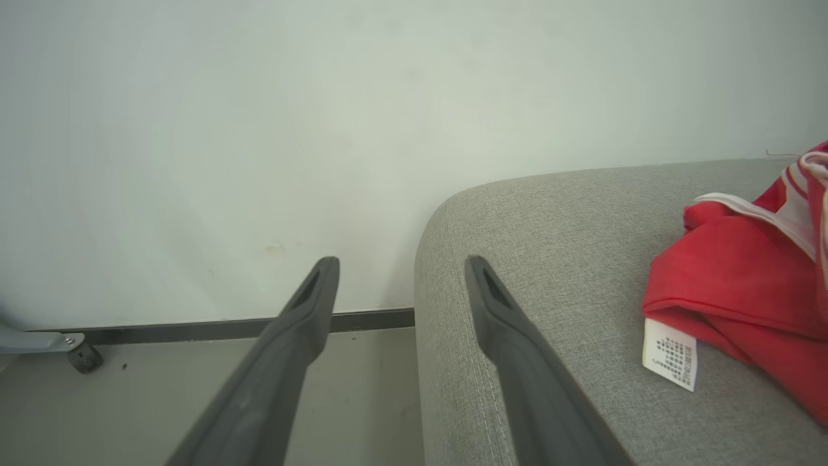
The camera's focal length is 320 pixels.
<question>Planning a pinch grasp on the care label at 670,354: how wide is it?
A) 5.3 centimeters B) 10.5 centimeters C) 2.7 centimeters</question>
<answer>C)</answer>
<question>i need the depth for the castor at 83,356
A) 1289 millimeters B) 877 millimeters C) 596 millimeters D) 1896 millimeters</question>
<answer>C)</answer>
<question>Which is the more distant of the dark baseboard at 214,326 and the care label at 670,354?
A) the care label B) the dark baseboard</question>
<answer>B)</answer>
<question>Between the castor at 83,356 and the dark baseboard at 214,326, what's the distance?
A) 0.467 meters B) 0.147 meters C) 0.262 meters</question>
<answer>C)</answer>
